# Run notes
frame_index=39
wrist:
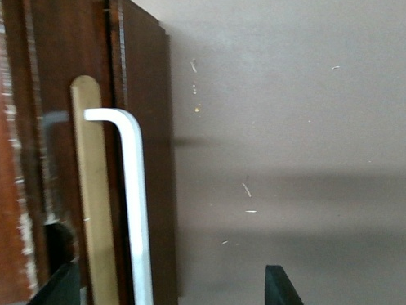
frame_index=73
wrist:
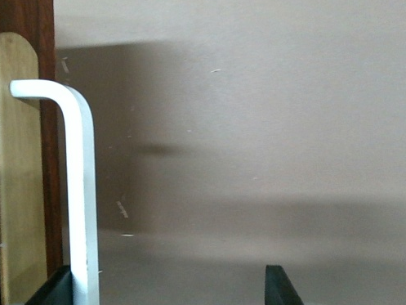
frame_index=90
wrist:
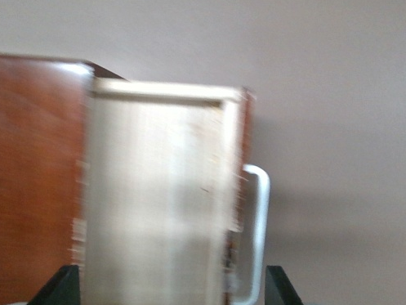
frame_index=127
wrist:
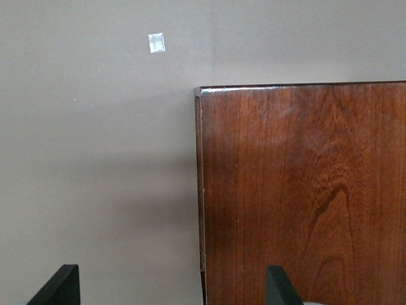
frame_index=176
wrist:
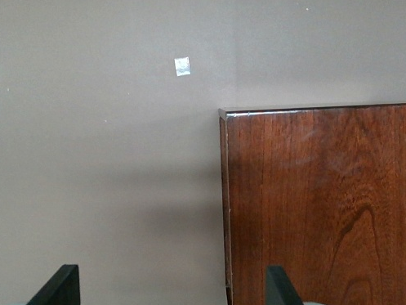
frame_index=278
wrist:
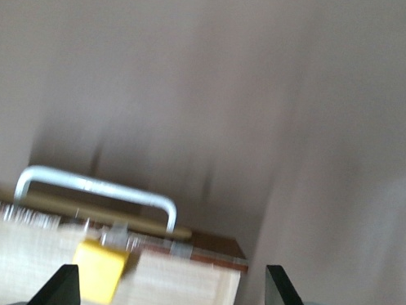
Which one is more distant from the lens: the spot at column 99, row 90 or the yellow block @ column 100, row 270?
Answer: My answer is the spot at column 99, row 90.
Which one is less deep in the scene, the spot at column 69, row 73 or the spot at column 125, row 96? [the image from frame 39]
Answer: The spot at column 69, row 73, I think.
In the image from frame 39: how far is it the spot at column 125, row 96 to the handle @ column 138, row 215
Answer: Straight line: 8.9 cm.
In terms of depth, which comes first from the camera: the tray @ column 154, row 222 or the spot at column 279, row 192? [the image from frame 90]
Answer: the tray @ column 154, row 222
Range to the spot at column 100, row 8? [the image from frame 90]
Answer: Maybe 46.1 cm.
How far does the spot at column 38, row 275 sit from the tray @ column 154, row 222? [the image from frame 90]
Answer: 13.5 cm or so.
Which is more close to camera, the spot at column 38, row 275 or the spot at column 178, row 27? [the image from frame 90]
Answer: It's the spot at column 38, row 275.
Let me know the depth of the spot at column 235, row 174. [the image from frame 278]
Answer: Estimated at 47.8 cm.
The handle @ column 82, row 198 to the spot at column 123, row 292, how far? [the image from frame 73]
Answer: Approximately 19.9 cm.
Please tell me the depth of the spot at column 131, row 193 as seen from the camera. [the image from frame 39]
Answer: It's roughly 19.2 cm from the lens.
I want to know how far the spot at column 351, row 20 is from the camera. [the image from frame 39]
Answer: 29.5 cm.
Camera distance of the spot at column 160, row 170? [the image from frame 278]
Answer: 47.0 cm, roughly.
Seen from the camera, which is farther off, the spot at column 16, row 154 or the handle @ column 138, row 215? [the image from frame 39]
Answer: The handle @ column 138, row 215 is deeper.
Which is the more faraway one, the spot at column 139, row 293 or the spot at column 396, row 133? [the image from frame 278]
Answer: The spot at column 396, row 133, by depth.
